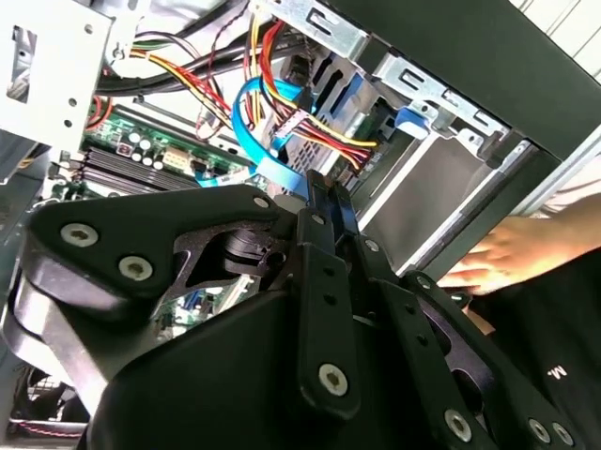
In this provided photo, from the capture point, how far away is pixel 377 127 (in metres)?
0.191

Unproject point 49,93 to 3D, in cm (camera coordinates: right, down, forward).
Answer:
(-9.8, -5.1, 14.4)

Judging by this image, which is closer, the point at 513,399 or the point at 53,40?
the point at 513,399

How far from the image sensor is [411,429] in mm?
68

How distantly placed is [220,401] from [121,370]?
0.054 ft

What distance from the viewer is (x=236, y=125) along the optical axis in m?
0.160

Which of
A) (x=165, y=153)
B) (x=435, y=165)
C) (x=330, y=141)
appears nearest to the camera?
(x=330, y=141)

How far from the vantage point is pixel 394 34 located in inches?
5.62

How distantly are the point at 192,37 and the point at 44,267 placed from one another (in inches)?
10.45

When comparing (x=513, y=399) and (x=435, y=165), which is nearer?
(x=513, y=399)

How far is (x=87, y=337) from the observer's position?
0.214 feet

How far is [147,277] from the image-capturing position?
0.226 feet

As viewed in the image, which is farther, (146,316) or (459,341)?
(459,341)

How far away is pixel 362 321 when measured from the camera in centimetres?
9.6

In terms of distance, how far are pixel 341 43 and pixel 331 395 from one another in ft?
0.429

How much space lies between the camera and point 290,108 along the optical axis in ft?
0.549

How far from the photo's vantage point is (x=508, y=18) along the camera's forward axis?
5.74 inches

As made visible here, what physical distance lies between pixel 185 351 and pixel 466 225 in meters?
0.194

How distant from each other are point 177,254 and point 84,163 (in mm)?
270

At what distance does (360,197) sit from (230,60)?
0.122 metres

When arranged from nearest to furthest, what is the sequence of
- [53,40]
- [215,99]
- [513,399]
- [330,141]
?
[513,399] → [53,40] → [330,141] → [215,99]

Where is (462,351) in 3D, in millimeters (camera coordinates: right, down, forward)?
(45, 35, 102)

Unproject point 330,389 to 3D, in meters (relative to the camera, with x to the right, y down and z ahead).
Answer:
(0.005, 0.028, 0.062)
